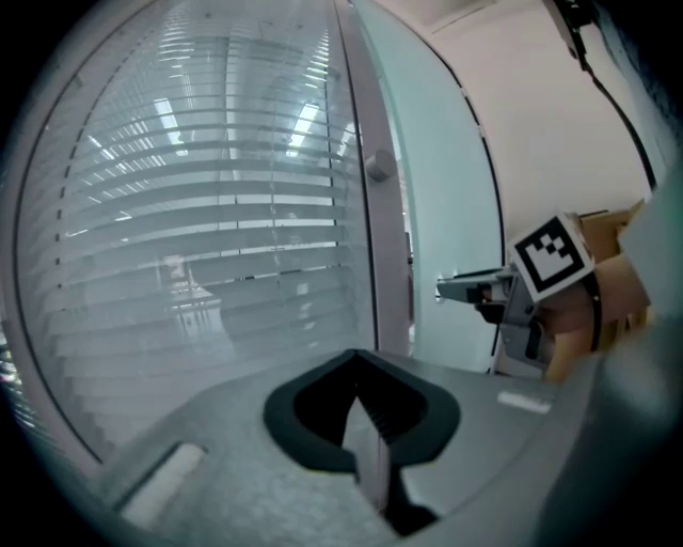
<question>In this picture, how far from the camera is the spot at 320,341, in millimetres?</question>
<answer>~146 mm</answer>
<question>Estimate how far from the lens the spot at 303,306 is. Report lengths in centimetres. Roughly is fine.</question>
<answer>~13 cm</answer>
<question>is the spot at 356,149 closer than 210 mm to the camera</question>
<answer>yes</answer>
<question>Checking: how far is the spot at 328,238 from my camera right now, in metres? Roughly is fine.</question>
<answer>~0.14 m</answer>
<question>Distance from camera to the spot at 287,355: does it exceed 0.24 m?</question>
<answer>no</answer>
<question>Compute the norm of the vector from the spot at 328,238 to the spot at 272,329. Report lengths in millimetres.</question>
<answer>~92 mm</answer>
